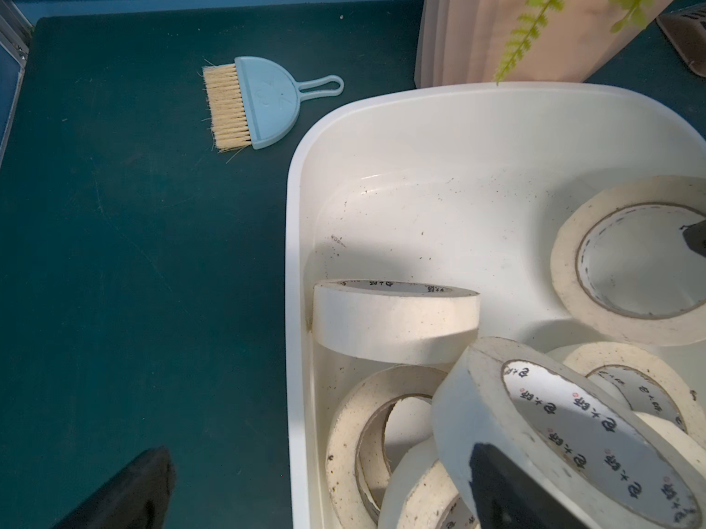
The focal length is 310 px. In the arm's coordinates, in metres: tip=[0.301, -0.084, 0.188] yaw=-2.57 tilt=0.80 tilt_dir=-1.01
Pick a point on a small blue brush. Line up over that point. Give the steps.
Small blue brush: at (253, 100)
Spot straight below the gripper: (322, 402)
Offset right in the picture ~ -0.077 m
Offset up in the picture ~ 0.291 m
Picture right, in the arm's axes = (cos(yaw), sin(yaw)) = (cos(-2.57), sin(-2.57)) = (-0.841, -0.541)
Picture up, in the arm's axes = (-sin(yaw), cos(yaw)) = (0.541, -0.841)
Move = offset right * picture right + offset up * picture up = -0.077 * (-0.841, -0.541) + 0.291 * (0.541, -0.841) = (0.222, -0.203) m
Target = tip + move = (0.301, -0.084) + (0.222, -0.203) = (0.523, -0.287) m
Distance to move = sqrt(0.222**2 + (-0.203)**2) = 0.301 m
Already lined up (within 0.02 m)? 0.301 >= 0.02, so no
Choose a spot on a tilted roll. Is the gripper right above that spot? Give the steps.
Tilted roll: at (483, 407)
Spot straight below the gripper: (322, 402)
Offset right in the picture ~ 0.065 m
Offset up in the picture ~ 0.007 m
Picture right, in the arm's axes = (cos(yaw), sin(yaw)) = (cos(-2.57), sin(-2.57)) = (-0.841, -0.541)
Picture up, in the arm's axes = (-sin(yaw), cos(yaw)) = (0.541, -0.841)
Move = offset right * picture right + offset up * picture up = 0.065 * (-0.841, -0.541) + 0.007 * (0.541, -0.841) = (-0.051, -0.041) m
Target = tip + move = (0.301, -0.084) + (-0.051, -0.041) = (0.250, -0.125) m
Distance to move = sqrt((-0.051)**2 + (-0.041)**2) = 0.065 m
Lined up (within 0.02 m)? 0.065 >= 0.02, so no
